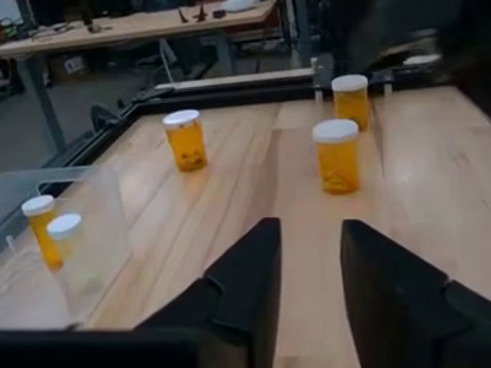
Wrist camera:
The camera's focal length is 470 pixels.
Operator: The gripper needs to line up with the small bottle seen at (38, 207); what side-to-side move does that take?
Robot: Left by 8.5 in
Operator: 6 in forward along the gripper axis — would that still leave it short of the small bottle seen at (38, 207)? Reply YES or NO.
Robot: YES
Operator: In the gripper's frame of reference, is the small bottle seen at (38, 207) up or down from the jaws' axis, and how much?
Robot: Down by 4.6 in
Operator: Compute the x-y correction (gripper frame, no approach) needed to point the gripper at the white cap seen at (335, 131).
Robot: Right by 1.8 in, then down by 2.8 in
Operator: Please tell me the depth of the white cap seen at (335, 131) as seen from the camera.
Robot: Roughly 18.1 in
